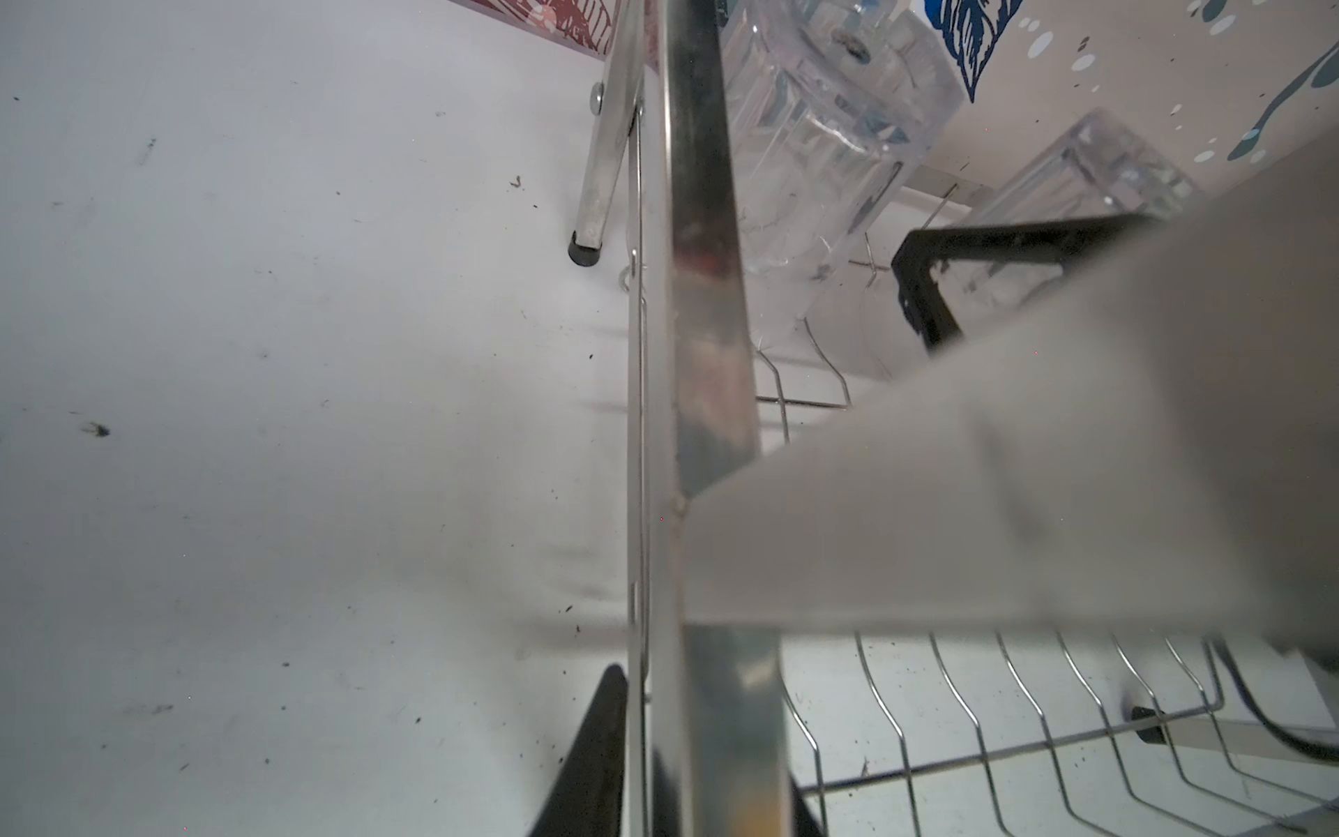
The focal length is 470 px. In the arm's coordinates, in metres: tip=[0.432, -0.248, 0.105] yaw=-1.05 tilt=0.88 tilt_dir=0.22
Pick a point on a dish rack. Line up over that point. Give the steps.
Dish rack: at (713, 762)
Going straight down, the gripper lands at: (574, 641)
Gap right in the picture ≈ -0.010 m (measured parallel to the ground, though from here the point appears right of the landing spot)
Gap up in the picture ≈ -0.002 m
Picture right, in the arm's axes = (cos(yaw), sin(yaw)) = (cos(-1.05), sin(-1.05)) = (0.498, -0.867)
Picture up, in the arm's axes = (-sin(yaw), cos(yaw)) = (0.867, 0.498)
Move = gap right × picture right + gap up × picture up = -0.010 × (0.498, -0.867) + (-0.002) × (0.867, 0.498) = (-0.007, 0.008) m
Target = tip + move = (0.432, -0.248) + (-0.007, 0.008) = (0.425, -0.240) m
Length of the move = √((-0.007)² + 0.008²) = 0.011 m
Lined up already (within 0.02 m)? 0.011 < 0.02, so yes
